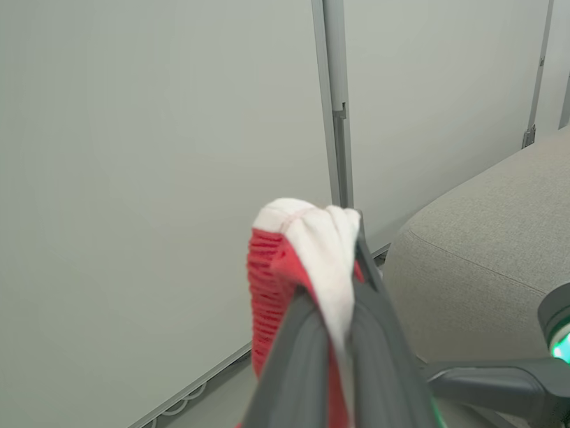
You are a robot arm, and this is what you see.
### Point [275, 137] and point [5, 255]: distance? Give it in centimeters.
My estimate is 40.9 centimeters.

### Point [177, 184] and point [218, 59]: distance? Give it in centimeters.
My estimate is 19.9 centimeters.

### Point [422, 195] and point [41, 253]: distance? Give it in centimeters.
My estimate is 88.8 centimeters.

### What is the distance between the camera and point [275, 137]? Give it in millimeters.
Maybe 637 millimeters.

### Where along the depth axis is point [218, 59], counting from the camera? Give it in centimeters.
Roughly 54.1 centimeters from the viewpoint.

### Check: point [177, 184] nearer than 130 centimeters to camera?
Yep

